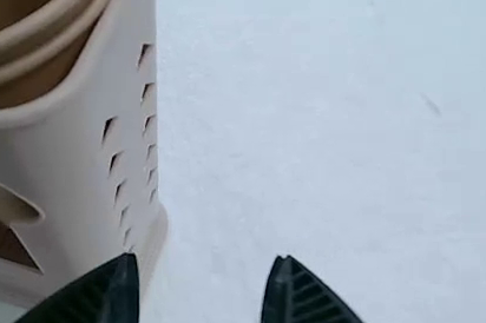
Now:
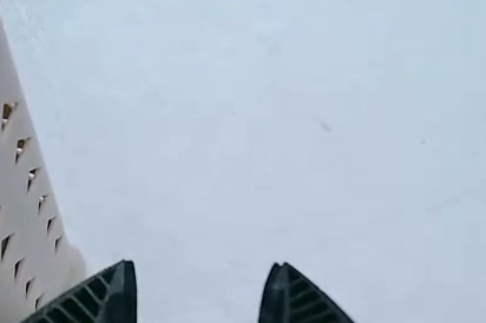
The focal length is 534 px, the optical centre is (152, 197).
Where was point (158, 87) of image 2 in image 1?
[256, 46]
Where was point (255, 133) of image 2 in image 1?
[355, 105]
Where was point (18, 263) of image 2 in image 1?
[124, 210]
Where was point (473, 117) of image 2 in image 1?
out of view
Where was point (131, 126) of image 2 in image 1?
[224, 84]
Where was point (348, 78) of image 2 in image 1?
[462, 57]
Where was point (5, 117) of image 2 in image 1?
[141, 58]
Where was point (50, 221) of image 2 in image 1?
[151, 171]
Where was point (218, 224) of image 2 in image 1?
[308, 196]
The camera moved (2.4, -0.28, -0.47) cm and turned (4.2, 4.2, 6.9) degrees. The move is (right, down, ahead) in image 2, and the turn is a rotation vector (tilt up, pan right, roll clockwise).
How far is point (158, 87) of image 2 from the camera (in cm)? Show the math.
Same point in image 1: (256, 46)
Lens distortion: small
Without the rotation = (256, 46) rotated by (-4.2, -4.2, -6.9) degrees = (198, 80)
Disparity in x = 198 - 158 = 40 px
Pixels from centre = 198 - 152 = 46 px
Depth = (focal length * move right - pixels from centre * move ahead) / disparity = (534 * 2.4 - 46 * (-0.47)) / 40 = (1281.6 - (-21.62)) / 40 = 1303.22 / 40 = 32.6 cm
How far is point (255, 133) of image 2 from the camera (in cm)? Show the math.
Same point in image 1: (355, 105)
Lens distortion: small
Without the rotation = (355, 105) rotated by (-4.2, -4.2, -6.9) degrees = (300, 126)
Disparity in x = 300 - 255 = 45 px
Pixels from centre = 300 - 152 = 148 px
Depth = (focal length * move right - pixels from centre * move ahead) / disparity = (534 * 2.4 - 148 * (-0.47)) / 45 = (1281.6 - (-69.56)) / 45 = 1351.16 / 45 = 30.0 cm
